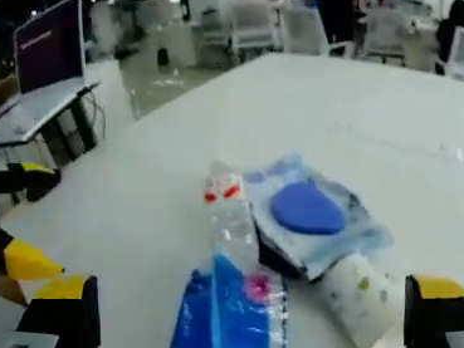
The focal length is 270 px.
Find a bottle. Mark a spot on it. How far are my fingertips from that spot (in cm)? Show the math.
Where the fingertips would meet: pixel (271, 272), depth ≈ 12.8 cm
Bottle: pixel (234, 238), depth ≈ 25.8 cm
Ahead = object depth - fingertip depth = 25.8 - 12.8 = 13.0 cm
Right of the fingertips ≈ -2.6 cm
Down from the fingertips ≈ 1.9 cm
Straight-line distance = sqrt(ahead^2 + right^2 + down^2) = sqrt(13.0^2 + (-2.6)^2 + 1.9^2) = 13.4 cm
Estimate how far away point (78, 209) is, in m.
0.390
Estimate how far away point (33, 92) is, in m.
0.579
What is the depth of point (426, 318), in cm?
6.2
